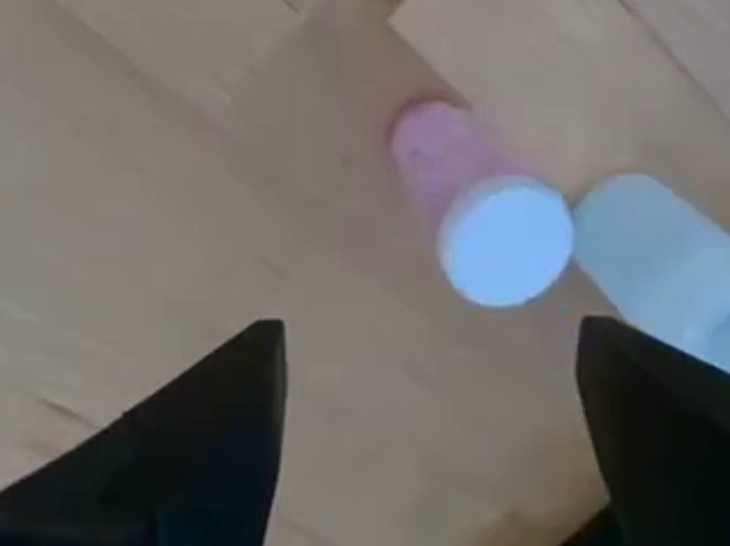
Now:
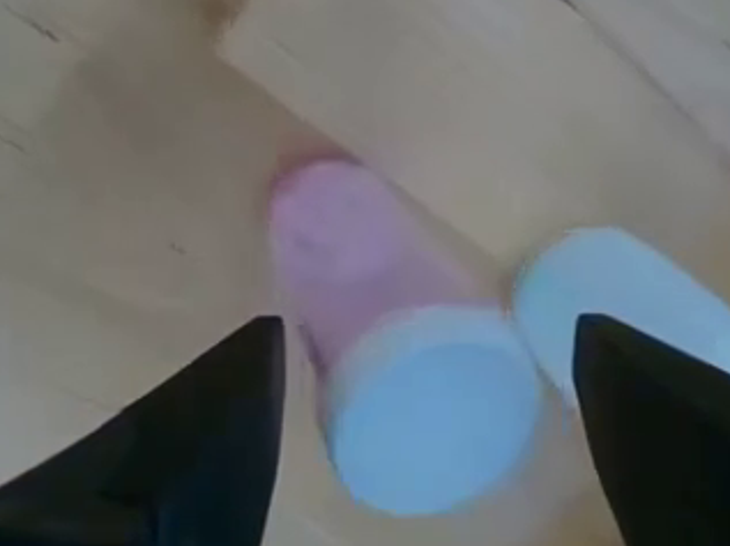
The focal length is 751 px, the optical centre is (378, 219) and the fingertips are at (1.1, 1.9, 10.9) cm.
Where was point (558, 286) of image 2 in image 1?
[606, 211]
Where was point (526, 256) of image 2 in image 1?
[585, 189]
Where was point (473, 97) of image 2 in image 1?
[557, 69]
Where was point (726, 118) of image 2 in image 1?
out of view
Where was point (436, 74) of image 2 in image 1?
[532, 51]
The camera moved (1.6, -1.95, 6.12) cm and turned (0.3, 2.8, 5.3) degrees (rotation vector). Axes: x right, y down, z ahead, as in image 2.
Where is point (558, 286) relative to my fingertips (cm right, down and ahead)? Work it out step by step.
Same point in image 1: (606, 211)
Lens distortion: small
Without the rotation = (606, 211) rotated by (-0.3, -2.8, -5.3) degrees = (565, 196)
Parallax in y = 196 − 286 = -90 px
Pixels from centre = 196 − 219 = -23 px
Depth = (focal length × move down − pixels from centre × move ahead) ÷ parallax = (751 × (-1.95) − (-23) × 6.12) ÷ (-90) = (-1464.45 − (-140.76)) ÷ (-90) = -1323.69 ÷ (-90) = 14.7 cm
Right of the camera = (x − centre x) × depth ÷ focal length = (558 − 378) × 14.7 ÷ 751 = 3.5 cm
Down from the camera = (y − centre y) × depth ÷ focal length = (286 − 219) × 14.7 ÷ 751 = 1.3 cm
Offset = (right, down, depth) − fingertips = (3.5, 1.3, 14.7) − (1.1, 1.9, 10.9) = (2.4, -0.6, 3.8) cm
Would closing now pinch that exact spot? no
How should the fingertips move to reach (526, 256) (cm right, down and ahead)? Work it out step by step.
Same point in image 1: (585, 189)
Lens distortion: small
Without the rotation = (585, 189) rotated by (-0.3, -2.8, -5.3) degrees = (543, 176)
Parallax in y = 176 − 256 = -80 px
Pixels from centre = 176 − 219 = -43 px
Depth = (focal length × move down − pixels from centre × move ahead) ÷ parallax = (751 × (-1.95) − (-43) × 6.12) ÷ (-80) = (-1464.45 − (-263.16)) ÷ (-80) = -1201.29 ÷ (-80) = 15.0 cm
Right of the camera = (x − centre x) × depth ÷ focal length = (526 − 378) × 15.0 ÷ 751 = 3.0 cm
Down from the camera = (y − centre y) × depth ÷ focal length = (256 − 219) × 15.0 ÷ 751 = 0.7 cm
Offset = (right, down, depth) − fingertips = (3.0, 0.7, 15.0) − (1.1, 1.9, 10.9) = (1.9, -1.2, 4.1) cm
Would closing now pinch that exact spot? no
